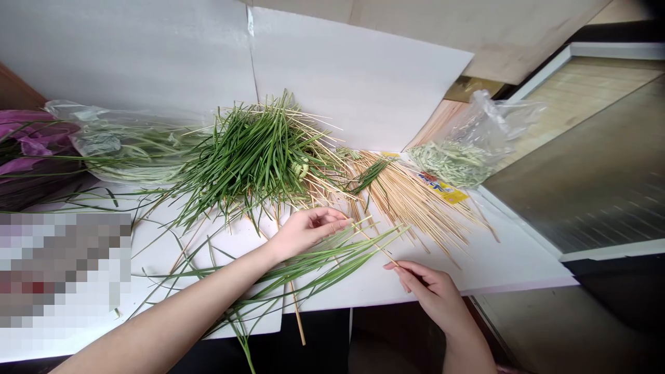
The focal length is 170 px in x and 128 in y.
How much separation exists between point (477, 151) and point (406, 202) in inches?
10.45

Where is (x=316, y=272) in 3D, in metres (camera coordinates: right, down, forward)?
(-0.015, 0.179, 0.268)

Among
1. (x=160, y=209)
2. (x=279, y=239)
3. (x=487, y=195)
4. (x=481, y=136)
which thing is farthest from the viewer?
(x=487, y=195)

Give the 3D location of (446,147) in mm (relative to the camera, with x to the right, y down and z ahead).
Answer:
(358, -168, 489)

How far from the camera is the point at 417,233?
362mm

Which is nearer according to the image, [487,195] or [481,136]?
[481,136]

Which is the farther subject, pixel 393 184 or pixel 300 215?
pixel 393 184

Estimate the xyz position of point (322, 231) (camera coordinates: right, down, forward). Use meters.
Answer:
(-0.004, 0.078, 0.234)

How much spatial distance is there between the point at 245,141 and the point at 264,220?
0.222 meters

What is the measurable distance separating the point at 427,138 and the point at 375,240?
22.29 inches

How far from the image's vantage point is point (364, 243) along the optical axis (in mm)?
260

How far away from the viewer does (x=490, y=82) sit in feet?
1.691

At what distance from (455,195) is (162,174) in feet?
2.428

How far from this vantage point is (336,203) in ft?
1.309

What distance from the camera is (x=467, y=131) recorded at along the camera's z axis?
0.437 metres

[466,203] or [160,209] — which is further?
[466,203]

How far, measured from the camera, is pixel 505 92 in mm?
462

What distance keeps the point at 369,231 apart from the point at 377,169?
0.850ft

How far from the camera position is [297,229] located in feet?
0.746

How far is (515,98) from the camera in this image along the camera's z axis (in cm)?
43.9

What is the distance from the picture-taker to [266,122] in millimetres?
379

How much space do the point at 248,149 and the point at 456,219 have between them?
532 millimetres

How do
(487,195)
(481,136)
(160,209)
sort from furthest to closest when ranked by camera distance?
(487,195)
(481,136)
(160,209)
